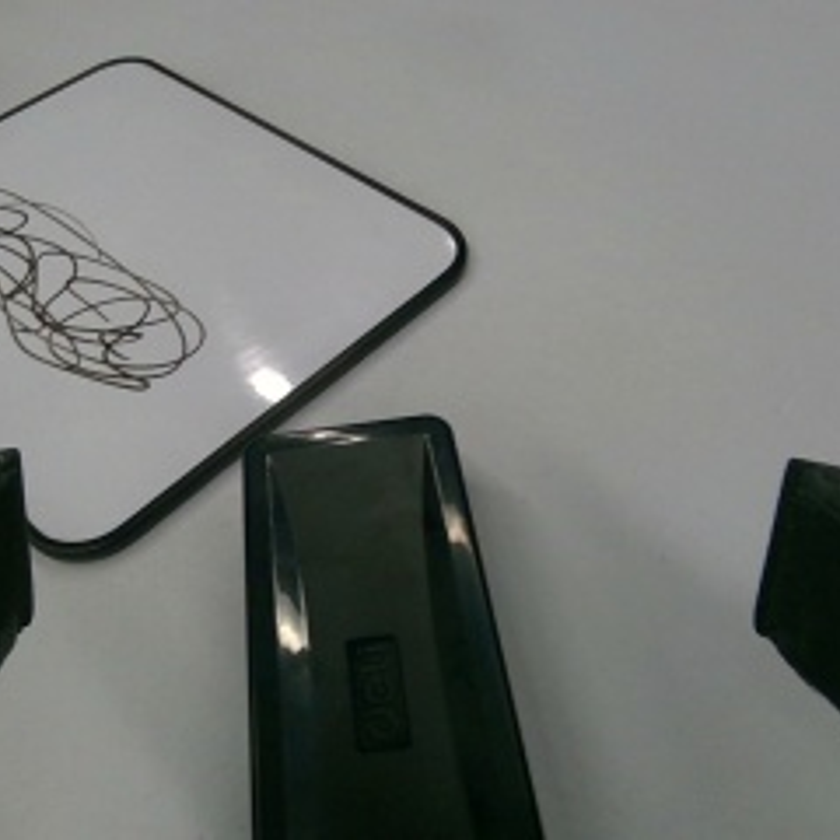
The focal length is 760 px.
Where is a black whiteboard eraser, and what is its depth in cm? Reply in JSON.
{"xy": [390, 761], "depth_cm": 13.2}
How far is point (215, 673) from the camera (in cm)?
17.2
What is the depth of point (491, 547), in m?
0.184
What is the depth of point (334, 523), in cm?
16.0
